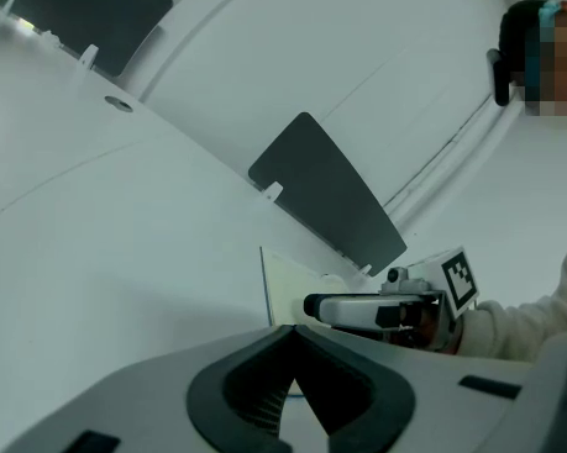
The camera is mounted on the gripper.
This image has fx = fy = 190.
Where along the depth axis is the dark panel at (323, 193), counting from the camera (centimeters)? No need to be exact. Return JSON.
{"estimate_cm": 59}
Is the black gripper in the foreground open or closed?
The gripper appears closed, with its fingertips meeting.
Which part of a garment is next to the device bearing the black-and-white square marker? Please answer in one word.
Sleeve
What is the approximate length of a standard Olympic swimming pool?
50 metres
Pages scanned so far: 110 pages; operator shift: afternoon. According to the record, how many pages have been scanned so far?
110 pages
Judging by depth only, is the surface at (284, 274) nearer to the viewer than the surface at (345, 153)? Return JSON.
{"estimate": true}
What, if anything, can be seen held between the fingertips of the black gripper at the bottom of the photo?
No object can be seen held between the fingertips.
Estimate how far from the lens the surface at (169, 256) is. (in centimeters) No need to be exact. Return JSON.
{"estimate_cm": 17}
